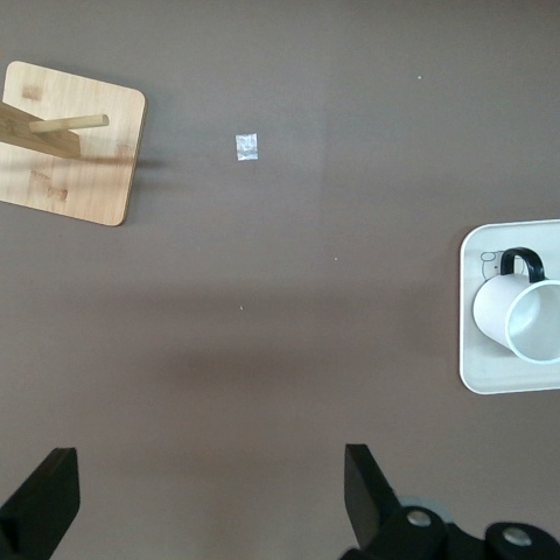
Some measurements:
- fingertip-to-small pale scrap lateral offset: 1.3 cm right
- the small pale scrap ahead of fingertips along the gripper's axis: 39.1 cm
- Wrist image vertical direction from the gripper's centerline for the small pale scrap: up
